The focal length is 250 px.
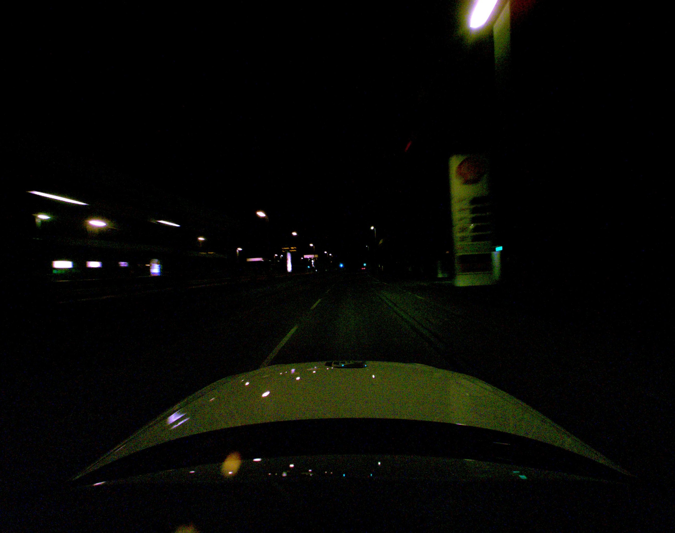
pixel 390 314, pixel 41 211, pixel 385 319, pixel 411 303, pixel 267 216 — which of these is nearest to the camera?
pixel 41 211

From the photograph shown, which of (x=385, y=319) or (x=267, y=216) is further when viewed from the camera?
(x=267, y=216)

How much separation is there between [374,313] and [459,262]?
17.5ft

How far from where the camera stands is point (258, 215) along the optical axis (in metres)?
16.0

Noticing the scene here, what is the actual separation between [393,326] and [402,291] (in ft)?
22.7

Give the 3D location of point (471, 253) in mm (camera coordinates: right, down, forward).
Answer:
(5713, -497, 11188)

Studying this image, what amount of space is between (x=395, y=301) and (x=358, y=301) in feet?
6.73

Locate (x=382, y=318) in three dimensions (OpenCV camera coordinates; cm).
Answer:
(117, 154, 738)

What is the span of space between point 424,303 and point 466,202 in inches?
212

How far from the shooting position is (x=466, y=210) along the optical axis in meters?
11.2

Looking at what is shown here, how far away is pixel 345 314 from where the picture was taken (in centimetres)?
820

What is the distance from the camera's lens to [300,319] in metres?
7.54

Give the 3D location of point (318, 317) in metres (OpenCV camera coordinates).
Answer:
(-0.75, 1.62, 7.88)

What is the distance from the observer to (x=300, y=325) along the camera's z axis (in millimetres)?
6841

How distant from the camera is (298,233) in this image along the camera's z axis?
26.9m

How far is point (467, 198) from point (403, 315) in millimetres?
6995

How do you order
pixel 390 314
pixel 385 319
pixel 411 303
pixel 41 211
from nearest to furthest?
pixel 41 211 < pixel 385 319 < pixel 390 314 < pixel 411 303

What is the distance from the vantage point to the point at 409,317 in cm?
683

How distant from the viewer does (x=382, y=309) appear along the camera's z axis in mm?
8975

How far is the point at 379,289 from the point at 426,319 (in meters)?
9.07

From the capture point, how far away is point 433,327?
18.2ft

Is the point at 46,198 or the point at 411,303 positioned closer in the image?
the point at 46,198
